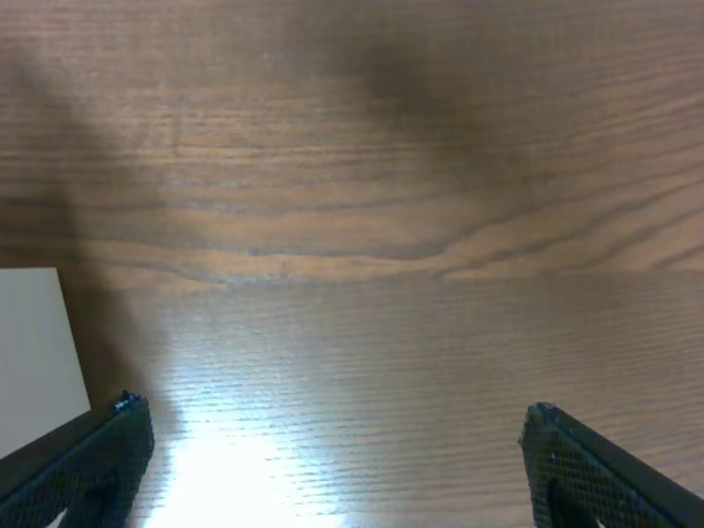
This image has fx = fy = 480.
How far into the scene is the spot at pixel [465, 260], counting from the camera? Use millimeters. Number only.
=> 313
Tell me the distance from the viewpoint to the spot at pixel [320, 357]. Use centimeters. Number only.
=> 30.3
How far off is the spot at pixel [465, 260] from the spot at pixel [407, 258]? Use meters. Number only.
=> 0.039
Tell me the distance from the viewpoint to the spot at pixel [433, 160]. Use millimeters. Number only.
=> 312
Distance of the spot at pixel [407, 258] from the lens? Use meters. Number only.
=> 0.309
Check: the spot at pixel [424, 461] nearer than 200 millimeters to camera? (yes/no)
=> no
